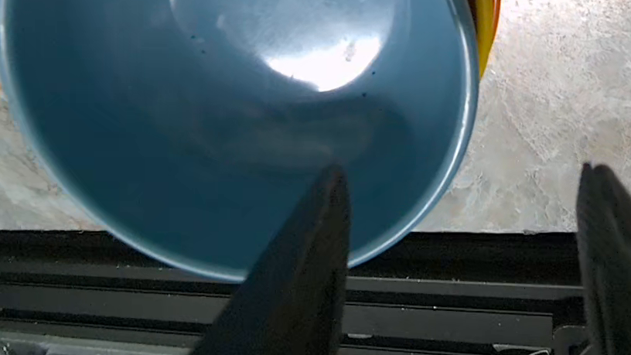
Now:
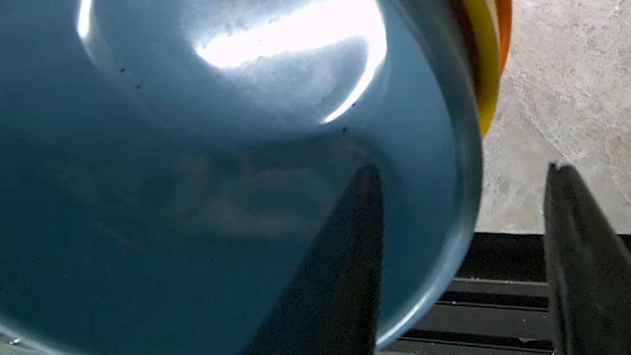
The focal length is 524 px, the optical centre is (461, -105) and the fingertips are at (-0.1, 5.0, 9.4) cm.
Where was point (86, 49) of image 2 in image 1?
[174, 13]
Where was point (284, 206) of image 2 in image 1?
[315, 149]
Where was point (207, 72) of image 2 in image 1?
[262, 41]
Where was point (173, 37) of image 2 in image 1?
[237, 12]
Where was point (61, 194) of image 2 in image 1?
[147, 123]
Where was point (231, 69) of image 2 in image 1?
[281, 40]
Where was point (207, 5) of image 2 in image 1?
out of view
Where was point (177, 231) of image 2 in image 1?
[235, 163]
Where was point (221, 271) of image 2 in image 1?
[264, 195]
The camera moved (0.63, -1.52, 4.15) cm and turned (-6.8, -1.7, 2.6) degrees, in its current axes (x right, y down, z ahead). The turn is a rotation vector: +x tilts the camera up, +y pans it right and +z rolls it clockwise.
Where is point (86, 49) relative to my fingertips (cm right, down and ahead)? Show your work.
Same point in image 1: (174, 13)
Lens distortion: small
With the camera's turn undone = (174, 13) rotated by (6.8, 1.7, -2.6) degrees = (204, -40)
Parallax in x = 204 - 86 = 118 px
Pixels from centre = 204 - 461 = -257 px
Depth = (focal length · move right - pixels from centre · move ahead) / parallax = (524 · 0.63 - (-257) · 4.15) / 118 = (330.12 - (-1066.55)) / 118 = 1396.67 / 118 = 11.8 cm
Right of the camera ≈ -8.5 cm
Down from the camera ≈ 3.3 cm
Offset = (right, down, depth) - fingertips = (-8.5, 3.3, 11.8) - (-0.1, 5.0, 9.4) = (-8.4, -1.7, 2.4) cm
Between the fingers? no
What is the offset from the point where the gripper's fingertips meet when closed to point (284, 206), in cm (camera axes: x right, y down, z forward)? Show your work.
Same point in image 1: (315, 149)
Lens distortion: small
With the camera's turn undone = (315, 149) rotated by (6.8, 1.7, -2.6) degrees = (348, 80)
Parallax in y = 80 - 206 = -126 px
Pixels from centre = 80 - (-105) = 185 px
Depth = (focal length · move down - pixels from centre · move ahead) / parallax = (524 · (-1.52) - 185 · 4.15) / (-126) = (-796.48 - 767.75) / (-126) = -1564.23 / (-126) = 12.4 cm
Right of the camera ≈ -4.2 cm
Down from the camera ≈ 6.9 cm
Offset = (right, down, depth) - fingertips = (-4.2, 6.9, 12.4) - (-0.1, 5.0, 9.4) = (-4.1, 1.9, 3.0) cm
Between the fingers? no
